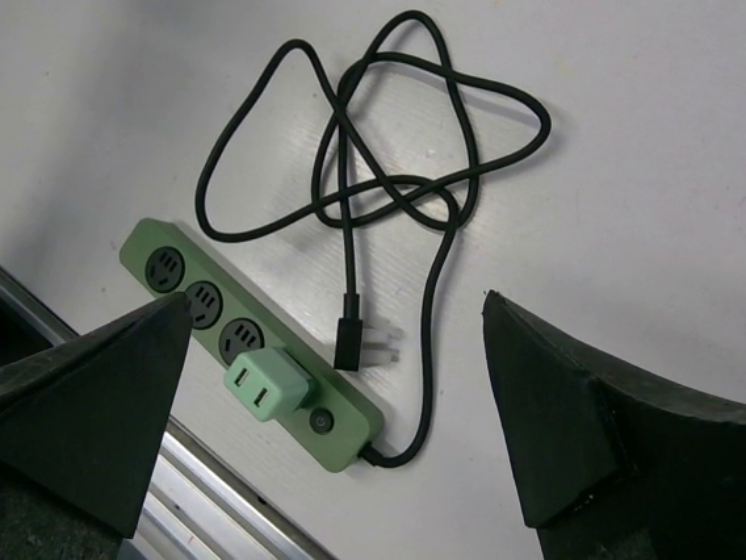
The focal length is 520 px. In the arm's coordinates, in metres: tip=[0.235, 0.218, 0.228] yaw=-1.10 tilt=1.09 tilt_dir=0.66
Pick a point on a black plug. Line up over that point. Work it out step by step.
Black plug: pixel (351, 330)
Spot straight below the gripper: (459, 322)
Offset right in the picture ≈ -0.066 m
Offset up in the picture ≈ -0.004 m
Picture right, in the arm's axes = (cos(yaw), sin(yaw)) = (cos(-1.10), sin(-1.10)) = (0.454, -0.891)
Picture up, in the arm's axes = (-sin(yaw), cos(yaw)) = (0.891, 0.454)
Move = offset right × picture right + offset up × picture up = -0.066 × (0.454, -0.891) + (-0.004) × (0.891, 0.454) = (-0.034, 0.057) m
New position = tip + move = (0.235, 0.218) + (-0.034, 0.057) = (0.201, 0.275) m
Distance to move = √((-0.034)² + 0.057²) = 0.066 m
Lined up before the move (within 0.02 m)? 0.066 ≥ 0.02, so no
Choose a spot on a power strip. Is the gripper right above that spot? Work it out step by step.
Power strip: pixel (179, 280)
Spot straight below the gripper: (459, 322)
Offset right in the picture ≈ -0.206 m
Offset up in the picture ≈ 0.033 m
Picture right, in the arm's axes = (cos(yaw), sin(yaw)) = (cos(-1.10), sin(-1.10)) = (0.454, -0.891)
Picture up, in the arm's axes = (-sin(yaw), cos(yaw)) = (0.891, 0.454)
Move = offset right × picture right + offset up × picture up = -0.206 × (0.454, -0.891) + 0.033 × (0.891, 0.454) = (-0.064, 0.199) m
New position = tip + move = (0.235, 0.218) + (-0.064, 0.199) = (0.171, 0.417) m
Distance to move = √((-0.064)² + 0.199²) = 0.209 m
Lined up (within 0.02 m)? 0.209 ≥ 0.02, so no
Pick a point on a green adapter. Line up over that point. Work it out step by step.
Green adapter: pixel (265, 385)
Spot straight below the gripper: (459, 322)
Offset right in the picture ≈ -0.102 m
Offset up in the picture ≈ -0.038 m
Picture right, in the arm's axes = (cos(yaw), sin(yaw)) = (cos(-1.10), sin(-1.10)) = (0.454, -0.891)
Picture up, in the arm's axes = (-sin(yaw), cos(yaw)) = (0.891, 0.454)
Move = offset right × picture right + offset up × picture up = -0.102 × (0.454, -0.891) + (-0.038) × (0.891, 0.454) = (-0.080, 0.074) m
New position = tip + move = (0.235, 0.218) + (-0.080, 0.074) = (0.155, 0.292) m
Distance to move = √((-0.080)² + 0.074²) = 0.109 m
Lined up before the move (within 0.02 m)? 0.109 ≥ 0.02, so no
